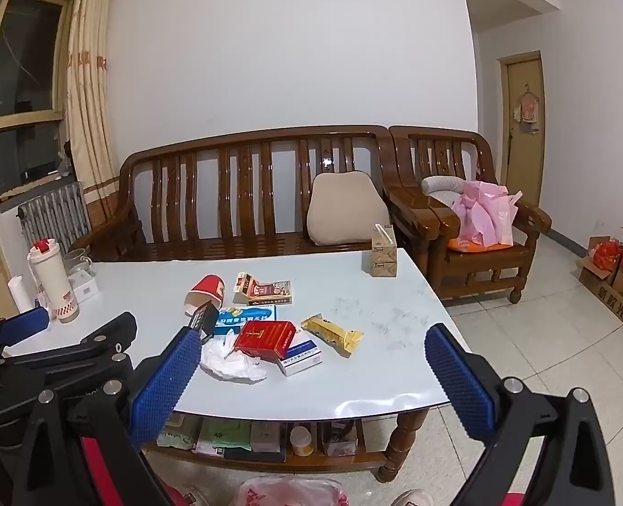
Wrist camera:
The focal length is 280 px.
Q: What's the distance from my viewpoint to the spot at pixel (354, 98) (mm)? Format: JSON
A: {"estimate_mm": 1427}
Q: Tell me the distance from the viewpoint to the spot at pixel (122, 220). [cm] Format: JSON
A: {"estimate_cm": 137}
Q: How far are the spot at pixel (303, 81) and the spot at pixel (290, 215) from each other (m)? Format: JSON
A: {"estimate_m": 0.80}
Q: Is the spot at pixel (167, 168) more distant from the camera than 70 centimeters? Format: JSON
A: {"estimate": true}
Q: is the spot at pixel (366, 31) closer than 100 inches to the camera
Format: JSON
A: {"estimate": true}
